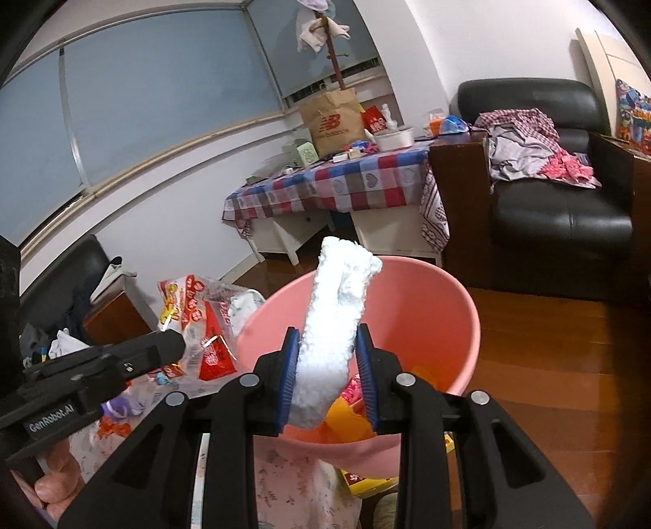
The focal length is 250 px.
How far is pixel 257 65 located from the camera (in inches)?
59.53

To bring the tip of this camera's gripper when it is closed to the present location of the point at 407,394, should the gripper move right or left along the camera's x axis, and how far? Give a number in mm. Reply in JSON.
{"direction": "right", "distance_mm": 26}

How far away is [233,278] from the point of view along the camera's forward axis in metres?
1.690

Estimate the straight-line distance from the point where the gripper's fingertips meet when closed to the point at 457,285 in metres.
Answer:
0.140

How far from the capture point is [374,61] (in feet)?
3.919

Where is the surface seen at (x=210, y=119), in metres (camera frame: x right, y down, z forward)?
(-0.794, -1.019, 1.358)

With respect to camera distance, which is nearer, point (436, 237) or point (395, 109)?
point (436, 237)

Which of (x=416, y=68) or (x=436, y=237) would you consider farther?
(x=416, y=68)

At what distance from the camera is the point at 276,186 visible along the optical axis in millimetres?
1230

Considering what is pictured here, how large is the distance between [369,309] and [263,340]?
143mm

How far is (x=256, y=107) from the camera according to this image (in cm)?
160.7

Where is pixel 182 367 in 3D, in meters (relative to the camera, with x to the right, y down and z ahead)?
(-0.089, 0.061, 0.127)

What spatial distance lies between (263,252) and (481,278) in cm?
140.1

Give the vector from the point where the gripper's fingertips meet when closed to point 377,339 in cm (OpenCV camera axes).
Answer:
(7.3, 6.8, 22.3)

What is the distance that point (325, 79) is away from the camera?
1.472m

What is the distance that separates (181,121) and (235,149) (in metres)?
0.470

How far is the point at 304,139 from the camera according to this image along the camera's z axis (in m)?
1.314

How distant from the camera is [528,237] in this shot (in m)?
0.574

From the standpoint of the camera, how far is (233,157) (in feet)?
5.141

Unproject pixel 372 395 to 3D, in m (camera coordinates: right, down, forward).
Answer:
(0.015, 0.043, 0.077)

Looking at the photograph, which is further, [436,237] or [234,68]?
[234,68]

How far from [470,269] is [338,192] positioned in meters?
0.614

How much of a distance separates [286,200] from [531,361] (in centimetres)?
125.9

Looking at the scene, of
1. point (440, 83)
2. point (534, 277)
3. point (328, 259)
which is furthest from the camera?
point (440, 83)

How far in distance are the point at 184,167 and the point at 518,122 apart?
5.855 feet

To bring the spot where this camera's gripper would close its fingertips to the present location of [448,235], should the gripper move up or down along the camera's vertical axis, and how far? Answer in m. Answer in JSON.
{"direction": "up", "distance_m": 0.147}

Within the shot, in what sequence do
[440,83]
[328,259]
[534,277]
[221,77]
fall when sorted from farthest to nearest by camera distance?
1. [221,77]
2. [440,83]
3. [534,277]
4. [328,259]
